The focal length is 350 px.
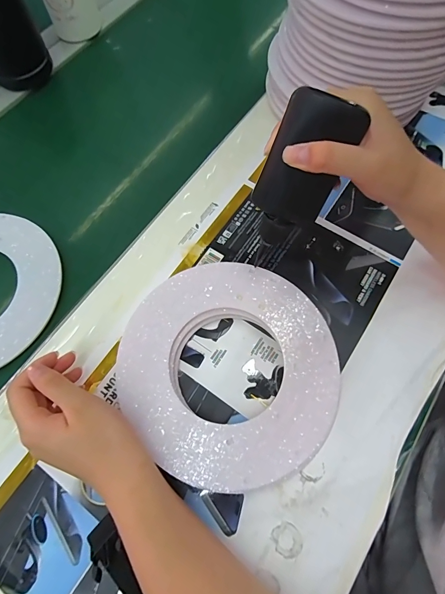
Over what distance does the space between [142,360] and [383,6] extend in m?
0.363

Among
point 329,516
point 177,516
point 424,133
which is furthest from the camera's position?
point 424,133

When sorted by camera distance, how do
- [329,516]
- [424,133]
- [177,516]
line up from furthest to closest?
[424,133] → [329,516] → [177,516]

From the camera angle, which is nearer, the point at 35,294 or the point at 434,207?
the point at 434,207

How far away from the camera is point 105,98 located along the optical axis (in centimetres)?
54.4

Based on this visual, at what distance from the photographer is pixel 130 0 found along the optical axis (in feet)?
1.952

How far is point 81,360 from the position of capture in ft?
1.087

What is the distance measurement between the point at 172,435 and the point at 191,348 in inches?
3.34

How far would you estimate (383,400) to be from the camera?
1.127 feet

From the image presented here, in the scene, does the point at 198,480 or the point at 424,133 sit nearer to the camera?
the point at 198,480

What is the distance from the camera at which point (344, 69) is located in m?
0.349

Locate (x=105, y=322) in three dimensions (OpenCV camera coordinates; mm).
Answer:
(-121, 26, 353)

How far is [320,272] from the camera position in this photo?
0.373 meters

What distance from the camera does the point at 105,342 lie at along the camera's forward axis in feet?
1.134

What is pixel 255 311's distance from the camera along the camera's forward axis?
332 millimetres

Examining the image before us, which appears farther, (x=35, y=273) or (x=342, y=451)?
(x=35, y=273)

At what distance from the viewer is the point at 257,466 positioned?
28.3 cm

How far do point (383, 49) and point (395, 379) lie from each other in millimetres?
312

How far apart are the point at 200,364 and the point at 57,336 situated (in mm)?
147

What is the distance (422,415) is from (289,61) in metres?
0.388

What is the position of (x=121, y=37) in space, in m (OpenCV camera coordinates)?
(-0.160, -0.410, 0.522)

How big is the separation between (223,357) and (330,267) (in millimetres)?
151

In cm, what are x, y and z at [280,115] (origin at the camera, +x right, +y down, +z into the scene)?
(7.3, -23.2, 43.3)
